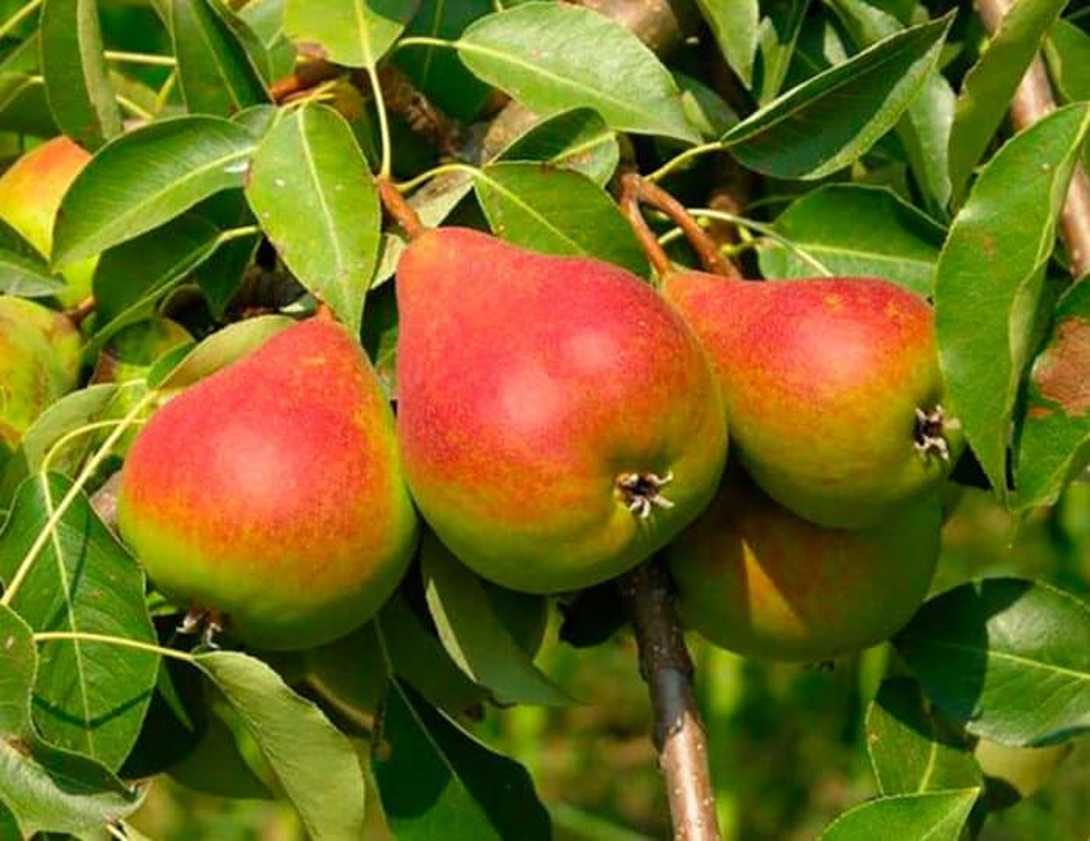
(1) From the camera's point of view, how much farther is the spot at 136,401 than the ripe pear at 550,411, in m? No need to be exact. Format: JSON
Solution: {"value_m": 0.10}
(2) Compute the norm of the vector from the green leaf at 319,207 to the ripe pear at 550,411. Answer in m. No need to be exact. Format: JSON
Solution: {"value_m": 0.09}
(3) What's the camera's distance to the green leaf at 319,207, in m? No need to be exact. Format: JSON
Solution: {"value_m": 0.73}
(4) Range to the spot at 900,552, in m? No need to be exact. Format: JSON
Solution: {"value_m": 0.74}
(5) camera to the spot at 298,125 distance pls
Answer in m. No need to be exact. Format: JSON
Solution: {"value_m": 0.74}
